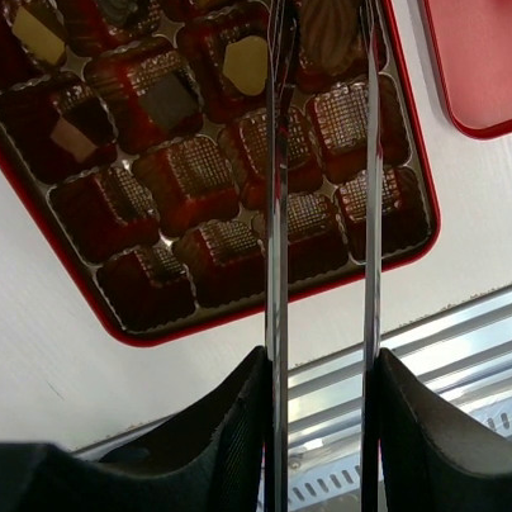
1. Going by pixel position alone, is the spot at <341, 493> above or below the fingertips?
Below.
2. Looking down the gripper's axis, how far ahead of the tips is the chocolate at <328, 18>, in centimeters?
Around 13.9 cm.
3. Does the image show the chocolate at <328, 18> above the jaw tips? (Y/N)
Y.
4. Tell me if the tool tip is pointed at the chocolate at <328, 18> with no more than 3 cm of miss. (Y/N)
N.
